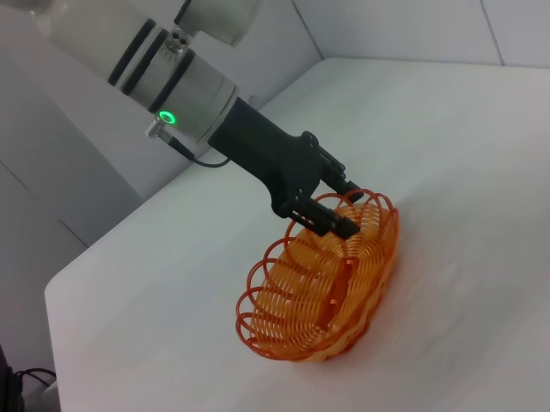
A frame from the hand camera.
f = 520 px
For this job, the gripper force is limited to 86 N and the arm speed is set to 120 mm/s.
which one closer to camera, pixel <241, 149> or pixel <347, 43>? Pixel <241, 149>
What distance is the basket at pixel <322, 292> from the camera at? 51.6 centimeters
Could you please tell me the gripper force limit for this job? 86 N
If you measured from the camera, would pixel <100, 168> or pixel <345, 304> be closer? Pixel <345, 304>
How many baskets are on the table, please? Just one basket.
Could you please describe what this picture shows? A robot arm with a black gripper is reaching down to a woven oval basket on a white table.
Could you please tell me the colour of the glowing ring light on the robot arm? The glowing ring light is green.
